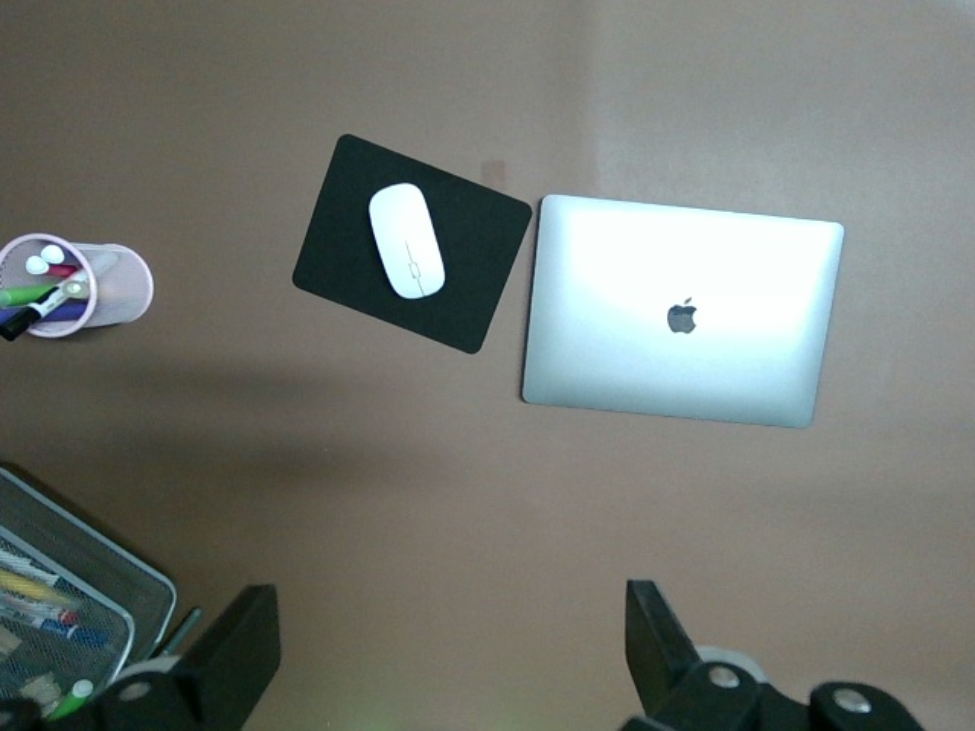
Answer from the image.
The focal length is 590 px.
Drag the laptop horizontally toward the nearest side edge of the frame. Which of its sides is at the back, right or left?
Left.
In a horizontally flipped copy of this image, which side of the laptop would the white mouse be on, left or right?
Right.
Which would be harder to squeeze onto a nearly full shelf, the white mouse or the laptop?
The laptop.
